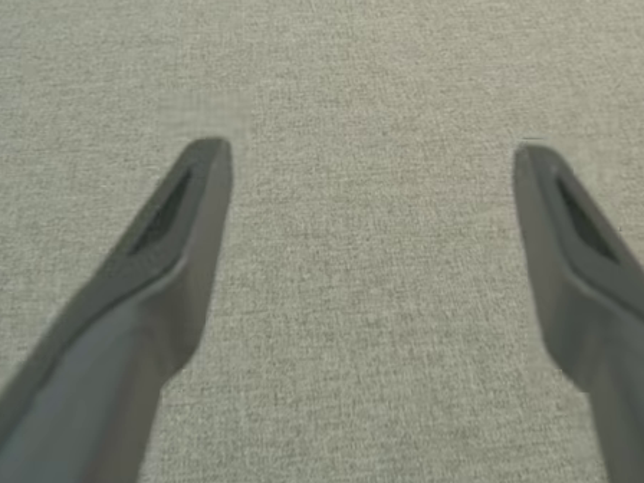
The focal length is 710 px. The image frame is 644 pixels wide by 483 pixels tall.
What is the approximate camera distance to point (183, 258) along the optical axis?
8.3 centimetres

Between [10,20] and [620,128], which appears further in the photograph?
[10,20]

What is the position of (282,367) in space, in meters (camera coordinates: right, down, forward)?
(-0.013, 0.038, 0.228)

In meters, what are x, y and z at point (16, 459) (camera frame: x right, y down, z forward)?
(-0.027, 0.019, 0.066)

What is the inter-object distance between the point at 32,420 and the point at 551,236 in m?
0.061

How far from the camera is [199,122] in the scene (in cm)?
28.5

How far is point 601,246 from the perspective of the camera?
0.280 ft

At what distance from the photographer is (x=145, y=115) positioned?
288 mm

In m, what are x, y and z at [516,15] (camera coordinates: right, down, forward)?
(0.093, -0.109, 0.324)

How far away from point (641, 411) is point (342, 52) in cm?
26.1

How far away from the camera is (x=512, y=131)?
28.0 centimetres

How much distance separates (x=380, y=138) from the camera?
0.279 m

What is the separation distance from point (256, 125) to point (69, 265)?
0.089 meters

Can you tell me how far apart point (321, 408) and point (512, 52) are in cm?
18.2

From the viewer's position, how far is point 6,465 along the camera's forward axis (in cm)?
6.5

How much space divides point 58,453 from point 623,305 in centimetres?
5.9

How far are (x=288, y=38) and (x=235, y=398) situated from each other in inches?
6.64

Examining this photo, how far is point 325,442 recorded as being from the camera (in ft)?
0.710

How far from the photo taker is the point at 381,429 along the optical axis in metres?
0.219
